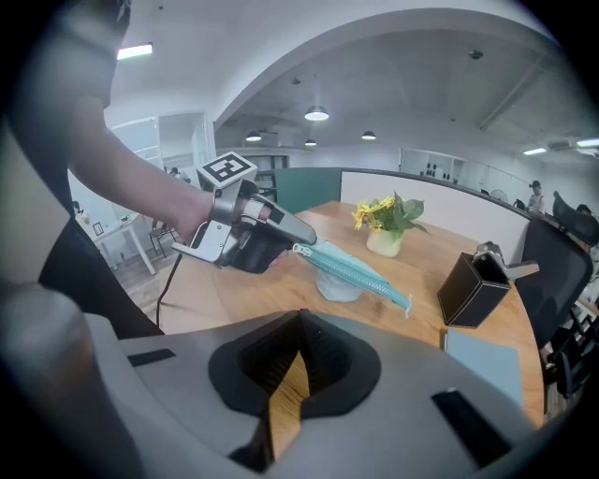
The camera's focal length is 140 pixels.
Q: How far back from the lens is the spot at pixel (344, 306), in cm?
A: 25.1 centimeters from the camera.
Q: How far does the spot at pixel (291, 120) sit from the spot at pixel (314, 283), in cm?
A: Close to 533.9 centimeters.
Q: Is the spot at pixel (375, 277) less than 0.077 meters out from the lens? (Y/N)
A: N.
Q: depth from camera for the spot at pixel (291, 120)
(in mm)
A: About 3814 millimeters from the camera.
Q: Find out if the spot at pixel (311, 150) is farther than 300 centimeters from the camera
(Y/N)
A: Y.
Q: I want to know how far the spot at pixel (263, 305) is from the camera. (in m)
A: Roughly 0.259 meters from the viewpoint.
